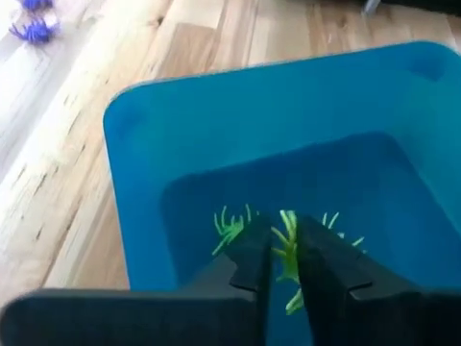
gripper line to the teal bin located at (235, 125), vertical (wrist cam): up: 2.3 centimetres
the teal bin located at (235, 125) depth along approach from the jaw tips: 7.1 centimetres
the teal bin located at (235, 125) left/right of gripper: left
